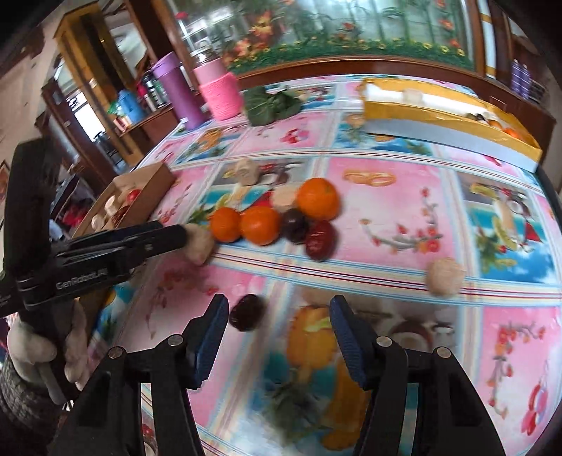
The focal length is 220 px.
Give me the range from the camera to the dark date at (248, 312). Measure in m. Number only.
0.134
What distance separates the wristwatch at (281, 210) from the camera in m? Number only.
not in this picture
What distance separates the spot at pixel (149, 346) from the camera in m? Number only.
0.151
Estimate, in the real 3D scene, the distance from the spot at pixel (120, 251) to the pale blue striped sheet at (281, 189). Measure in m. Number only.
no pale blue striped sheet visible
